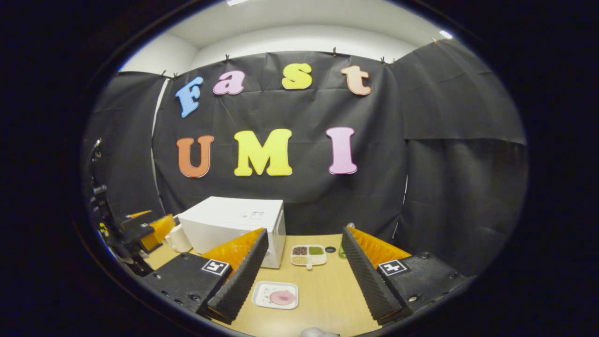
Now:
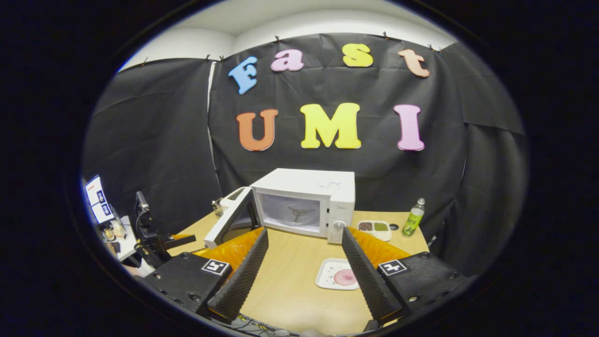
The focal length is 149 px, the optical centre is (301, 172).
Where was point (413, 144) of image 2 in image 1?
[345, 168]
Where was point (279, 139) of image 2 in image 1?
[214, 167]
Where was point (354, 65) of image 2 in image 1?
[291, 88]
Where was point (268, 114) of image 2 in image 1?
[204, 140]
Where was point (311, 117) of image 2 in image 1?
[244, 145]
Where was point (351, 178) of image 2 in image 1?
[278, 206]
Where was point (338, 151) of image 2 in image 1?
[269, 178]
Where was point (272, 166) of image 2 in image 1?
[208, 193]
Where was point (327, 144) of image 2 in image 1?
[259, 172]
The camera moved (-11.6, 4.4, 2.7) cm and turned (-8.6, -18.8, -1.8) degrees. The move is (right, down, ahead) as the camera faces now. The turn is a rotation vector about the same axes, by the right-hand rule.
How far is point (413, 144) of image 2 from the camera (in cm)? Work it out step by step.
Same point in image 1: (345, 168)
Lens distortion: too large to triangulate
Depth ≈ 64.7 cm
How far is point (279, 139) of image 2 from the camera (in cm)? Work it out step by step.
Same point in image 1: (214, 167)
Lens distortion: too large to triangulate
Depth ≈ 88.2 cm
